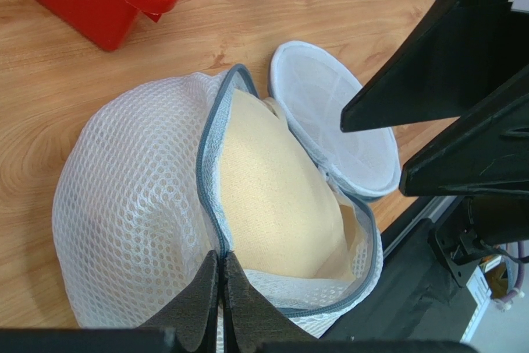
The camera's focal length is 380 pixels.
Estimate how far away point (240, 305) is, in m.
0.093
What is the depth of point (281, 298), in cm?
15.6
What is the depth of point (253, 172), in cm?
17.2
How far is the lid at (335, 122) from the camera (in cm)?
33.4
